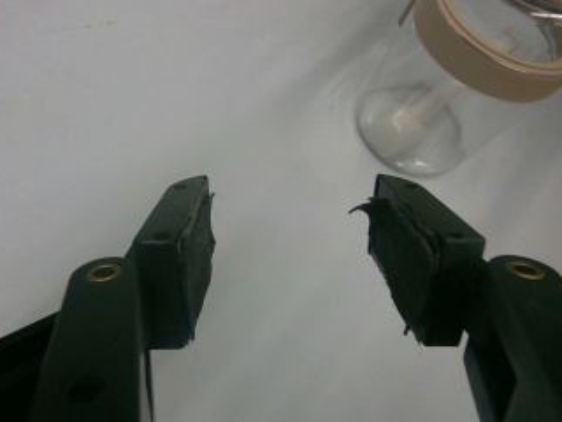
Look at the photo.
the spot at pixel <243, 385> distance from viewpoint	18 cm.
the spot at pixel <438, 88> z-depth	19 cm.
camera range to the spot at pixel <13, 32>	22 cm.
